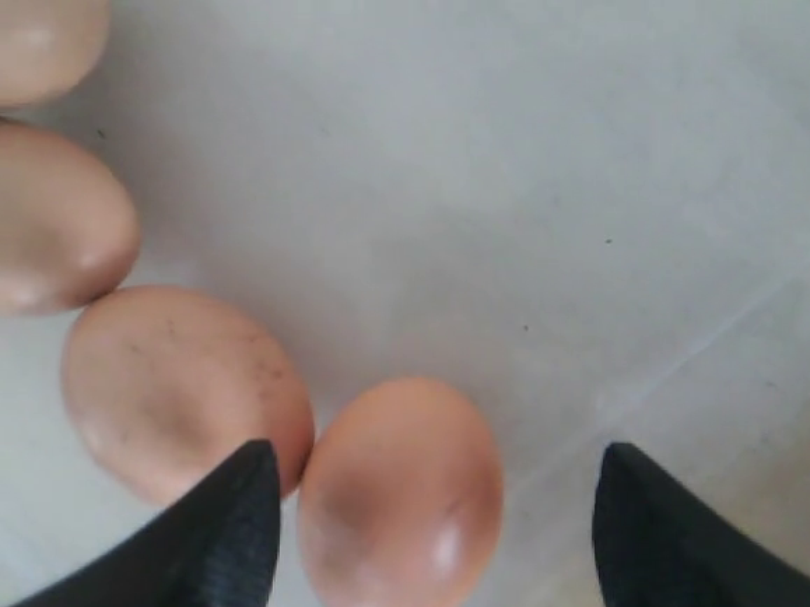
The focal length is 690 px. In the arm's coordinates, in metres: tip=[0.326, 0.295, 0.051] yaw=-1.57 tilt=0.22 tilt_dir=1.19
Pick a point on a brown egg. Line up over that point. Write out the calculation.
Brown egg: at (402, 486)
Spot straight below the gripper: (454, 457)
Gap right in the picture ≈ -0.009 m
Gap up in the picture ≈ -0.004 m
Picture right, in the arm's axes = (cos(yaw), sin(yaw)) = (cos(-1.57), sin(-1.57)) = (0.001, -1.000)
Picture up, in the arm's axes = (-sin(yaw), cos(yaw)) = (1.000, 0.001)
Move = gap right × picture right + gap up × picture up = -0.009 × (0.001, -1.000) + (-0.004) × (1.000, 0.001) = (-0.004, 0.009) m
Goal = tip + move = (0.326, 0.295) + (-0.004, 0.009) = (0.322, 0.304) m
Length of the move = √((-0.004)² + 0.009²) = 0.010 m
Already lined up (within 0.02 m)? 0.010 < 0.02, so yes
